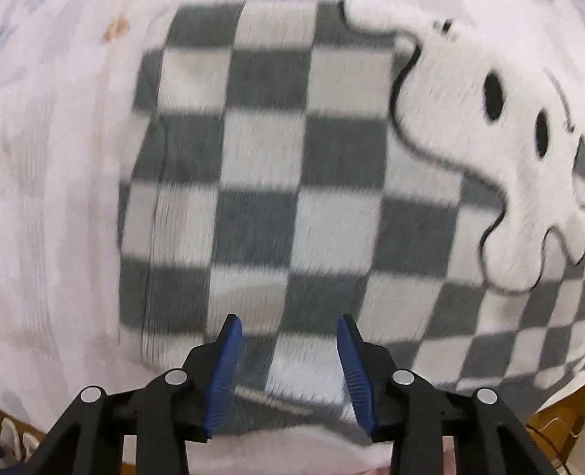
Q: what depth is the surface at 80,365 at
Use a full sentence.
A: The surface at 80,365 has a depth from the camera of 12 inches.
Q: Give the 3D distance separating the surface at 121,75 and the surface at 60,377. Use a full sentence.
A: The straight-line distance between the surface at 121,75 and the surface at 60,377 is 18 inches.
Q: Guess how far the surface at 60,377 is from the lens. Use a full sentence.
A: The distance from the camera to the surface at 60,377 is 12 inches.
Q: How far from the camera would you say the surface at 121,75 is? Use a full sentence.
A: Along the camera's viewing axis, the surface at 121,75 is 12 inches out.
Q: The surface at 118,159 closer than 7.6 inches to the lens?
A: No
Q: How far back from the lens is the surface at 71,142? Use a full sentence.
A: The surface at 71,142 has a depth from the camera of 13 inches.
